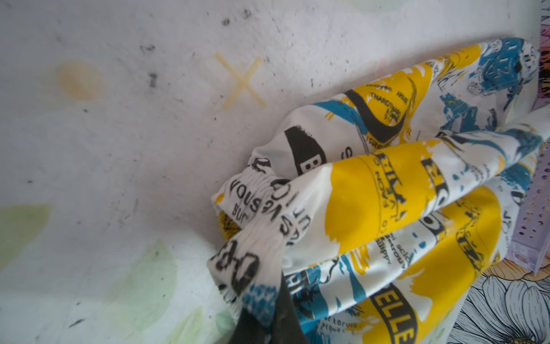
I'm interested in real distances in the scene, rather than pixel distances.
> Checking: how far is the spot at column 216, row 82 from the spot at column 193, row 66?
1.1 centimetres
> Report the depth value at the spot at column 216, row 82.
9.2 centimetres
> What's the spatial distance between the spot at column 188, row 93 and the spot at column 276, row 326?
9.2 centimetres
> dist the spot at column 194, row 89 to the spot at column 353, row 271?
12.8 centimetres
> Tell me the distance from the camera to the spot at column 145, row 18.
7.5 centimetres
